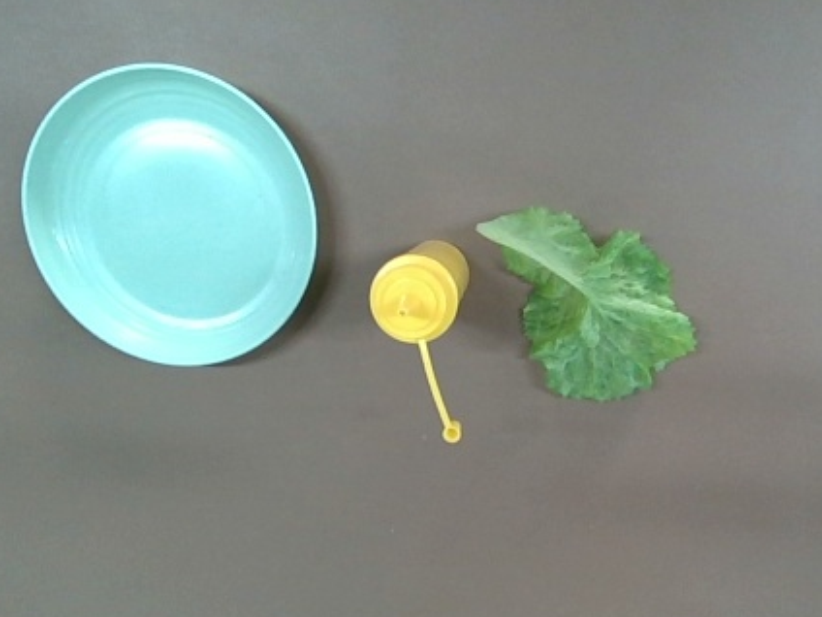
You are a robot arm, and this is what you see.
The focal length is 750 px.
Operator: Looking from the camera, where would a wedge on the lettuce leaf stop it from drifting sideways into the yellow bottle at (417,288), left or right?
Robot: left
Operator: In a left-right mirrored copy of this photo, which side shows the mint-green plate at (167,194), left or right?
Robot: right
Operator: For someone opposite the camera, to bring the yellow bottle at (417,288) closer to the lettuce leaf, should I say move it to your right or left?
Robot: left
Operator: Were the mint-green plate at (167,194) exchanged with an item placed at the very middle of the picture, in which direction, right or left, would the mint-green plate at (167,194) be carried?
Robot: right
